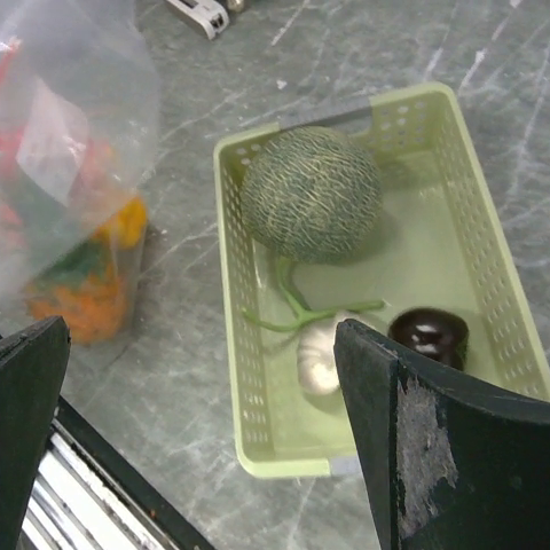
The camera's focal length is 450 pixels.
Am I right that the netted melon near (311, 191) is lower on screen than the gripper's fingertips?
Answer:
Nope
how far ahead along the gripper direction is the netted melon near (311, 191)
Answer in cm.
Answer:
17.8 centimeters
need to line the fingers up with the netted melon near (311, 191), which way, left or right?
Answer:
Right
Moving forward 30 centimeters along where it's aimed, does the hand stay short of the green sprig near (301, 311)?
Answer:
Nope
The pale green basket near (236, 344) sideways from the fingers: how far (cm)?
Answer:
Right 1.7 centimeters
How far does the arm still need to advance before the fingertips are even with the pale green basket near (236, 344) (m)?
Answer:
0.101 meters
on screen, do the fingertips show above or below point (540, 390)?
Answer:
Above
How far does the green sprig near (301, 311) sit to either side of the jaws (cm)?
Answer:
Right 8.0 centimeters
